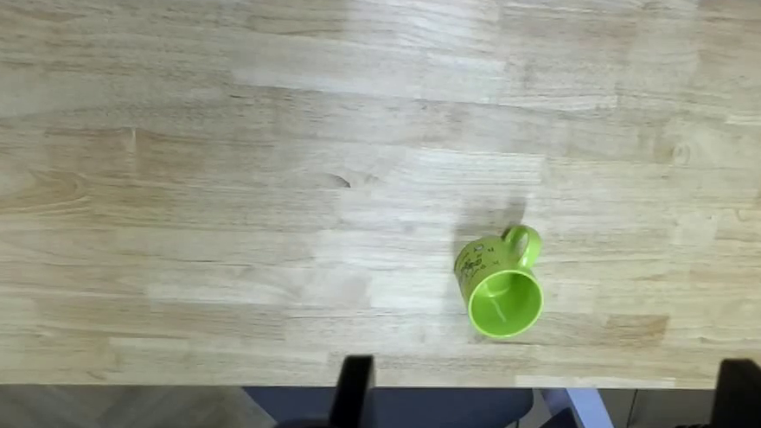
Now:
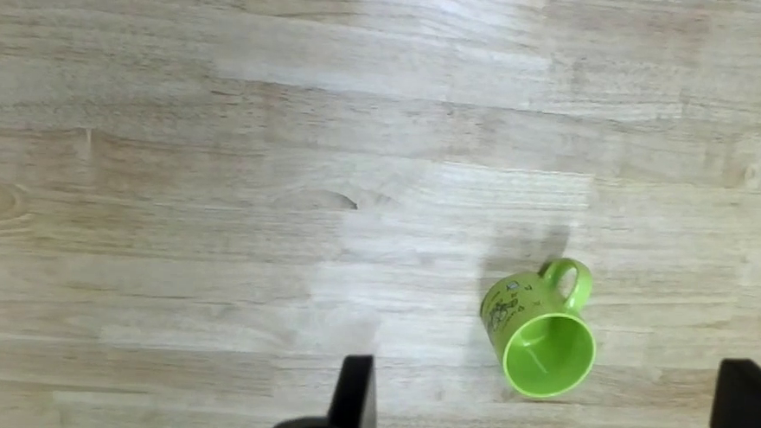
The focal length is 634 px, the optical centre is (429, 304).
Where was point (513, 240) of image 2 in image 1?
[479, 210]
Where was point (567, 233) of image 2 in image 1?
[524, 204]
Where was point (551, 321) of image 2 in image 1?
[510, 276]
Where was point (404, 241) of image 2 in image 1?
[389, 212]
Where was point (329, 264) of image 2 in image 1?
[328, 232]
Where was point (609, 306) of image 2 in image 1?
[562, 263]
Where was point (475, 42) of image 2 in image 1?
[442, 50]
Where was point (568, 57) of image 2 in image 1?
[520, 60]
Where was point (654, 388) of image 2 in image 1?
[603, 331]
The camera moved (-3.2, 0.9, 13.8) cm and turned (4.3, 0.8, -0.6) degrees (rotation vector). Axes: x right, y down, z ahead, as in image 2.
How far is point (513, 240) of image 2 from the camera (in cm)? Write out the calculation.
In image 1: (479, 210)
Lens distortion: small
With the camera's turn undone = (479, 210) rotated by (-4.3, -0.8, 0.6) degrees = (470, 259)
Disparity in x = 470 - 513 = -43 px
Pixels from centre = 470 - 429 = 41 px
Depth = (focal length * move right - pixels from centre * move ahead) / disparity = (634 * (-3.2) - 41 * 13.8) / (-43) = (-2028.8 - 565.8) / (-43) = -2594.6 / (-43) = 60.3 cm
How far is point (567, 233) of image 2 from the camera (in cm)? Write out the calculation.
In image 1: (524, 204)
Lens distortion: small
With the camera's turn undone = (524, 204) rotated by (-4.3, -0.8, 0.6) degrees = (515, 253)
Disparity in x = 515 - 567 = -52 px
Pixels from centre = 515 - 429 = 86 px
Depth = (focal length * move right - pixels from centre * move ahead) / disparity = (634 * (-3.2) - 86 * 13.8) / (-52) = (-2028.8 - 1186.8) / (-52) = -3215.6 / (-52) = 61.8 cm
